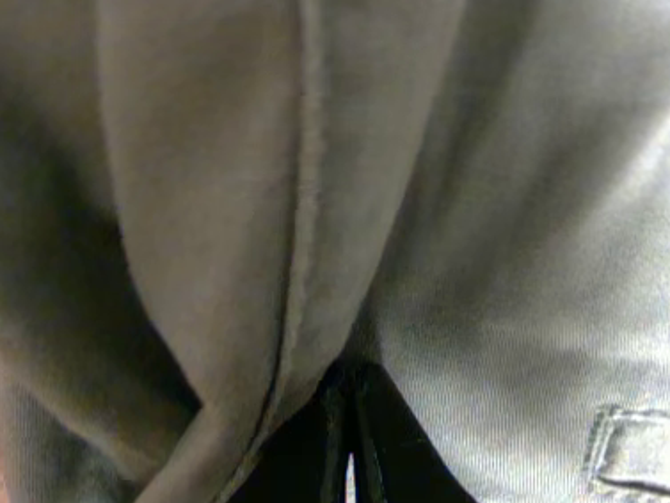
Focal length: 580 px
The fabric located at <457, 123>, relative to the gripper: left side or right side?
right
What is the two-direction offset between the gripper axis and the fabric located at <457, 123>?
right by 20 mm, then up by 37 mm
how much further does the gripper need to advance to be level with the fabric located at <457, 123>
28 mm
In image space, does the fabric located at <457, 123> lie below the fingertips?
no
